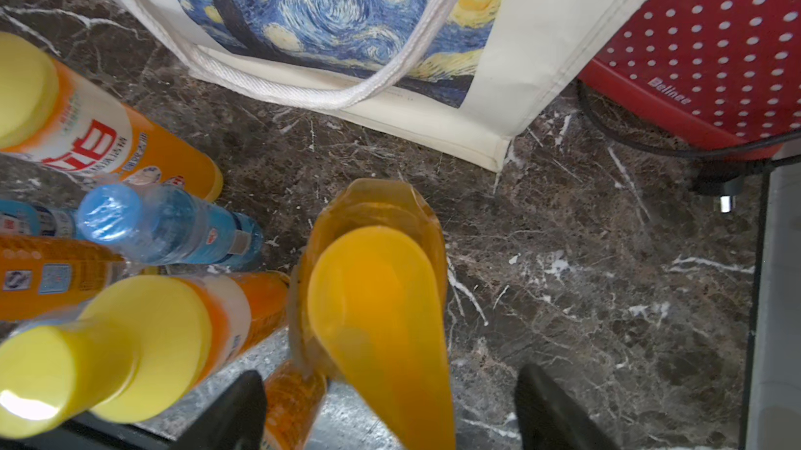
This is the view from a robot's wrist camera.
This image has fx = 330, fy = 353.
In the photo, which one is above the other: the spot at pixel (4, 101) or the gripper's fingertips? the spot at pixel (4, 101)
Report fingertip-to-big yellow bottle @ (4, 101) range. around 8.0in
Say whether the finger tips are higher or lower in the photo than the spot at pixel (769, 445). higher
